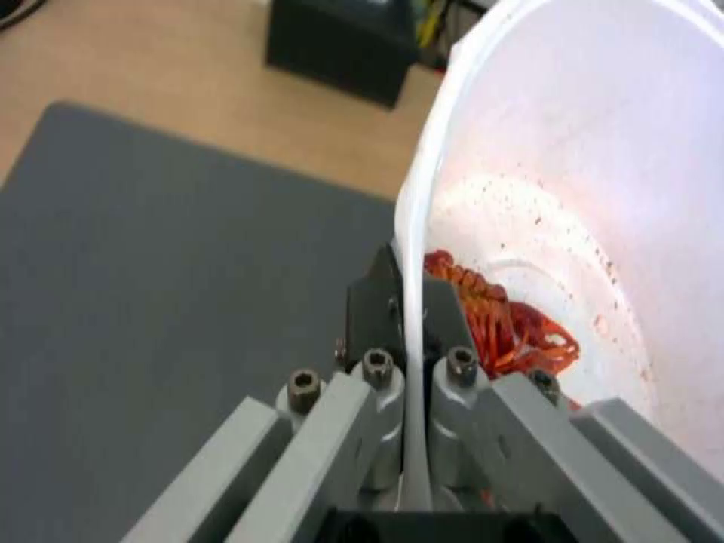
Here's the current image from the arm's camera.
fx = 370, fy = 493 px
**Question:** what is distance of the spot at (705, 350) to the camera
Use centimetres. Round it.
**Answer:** 20 cm

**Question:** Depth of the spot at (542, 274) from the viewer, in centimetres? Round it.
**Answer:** 22 cm

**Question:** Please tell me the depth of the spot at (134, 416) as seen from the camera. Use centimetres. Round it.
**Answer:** 30 cm

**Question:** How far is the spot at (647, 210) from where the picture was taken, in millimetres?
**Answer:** 209 mm

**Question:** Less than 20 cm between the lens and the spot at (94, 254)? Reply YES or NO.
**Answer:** NO

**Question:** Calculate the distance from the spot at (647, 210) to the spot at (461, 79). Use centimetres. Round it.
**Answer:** 15 cm

